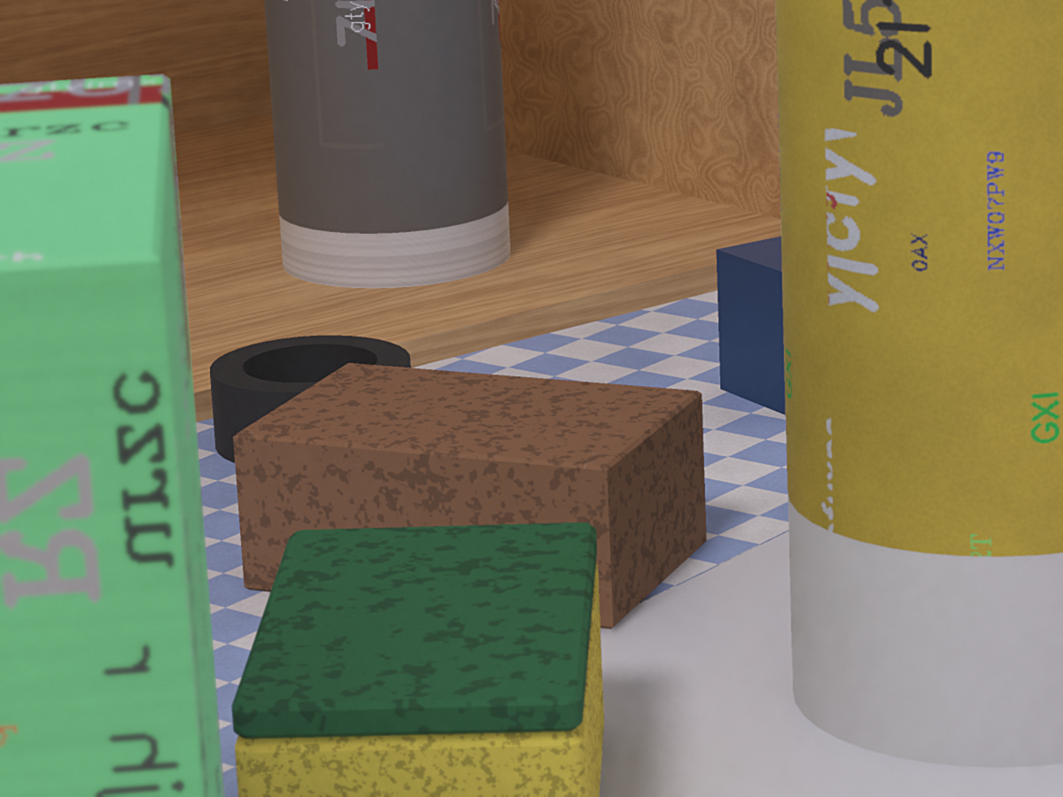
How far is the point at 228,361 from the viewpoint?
32.42 inches

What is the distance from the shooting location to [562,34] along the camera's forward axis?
1.042 metres

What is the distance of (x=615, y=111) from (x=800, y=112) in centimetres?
42.1

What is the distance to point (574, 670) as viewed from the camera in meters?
0.564

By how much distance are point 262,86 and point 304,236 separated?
0.218m

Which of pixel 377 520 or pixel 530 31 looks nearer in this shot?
pixel 377 520

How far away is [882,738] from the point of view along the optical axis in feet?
2.062

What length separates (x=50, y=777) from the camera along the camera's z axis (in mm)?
360

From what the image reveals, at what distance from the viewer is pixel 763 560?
0.731 m

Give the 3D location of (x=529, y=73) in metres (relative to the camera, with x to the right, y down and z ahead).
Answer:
(-0.001, -0.099, 1.059)

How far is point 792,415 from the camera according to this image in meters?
0.634

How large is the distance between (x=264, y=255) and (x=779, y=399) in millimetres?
196

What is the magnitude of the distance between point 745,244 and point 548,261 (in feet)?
0.371

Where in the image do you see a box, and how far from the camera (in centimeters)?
(480, 467), 69.6 centimeters

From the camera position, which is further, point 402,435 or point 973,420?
point 402,435

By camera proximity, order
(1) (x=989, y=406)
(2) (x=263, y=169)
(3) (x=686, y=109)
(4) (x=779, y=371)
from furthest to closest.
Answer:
1. (2) (x=263, y=169)
2. (3) (x=686, y=109)
3. (4) (x=779, y=371)
4. (1) (x=989, y=406)

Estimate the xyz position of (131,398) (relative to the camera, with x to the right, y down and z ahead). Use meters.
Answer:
(-0.040, 0.000, 0.349)

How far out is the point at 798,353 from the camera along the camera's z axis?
626mm
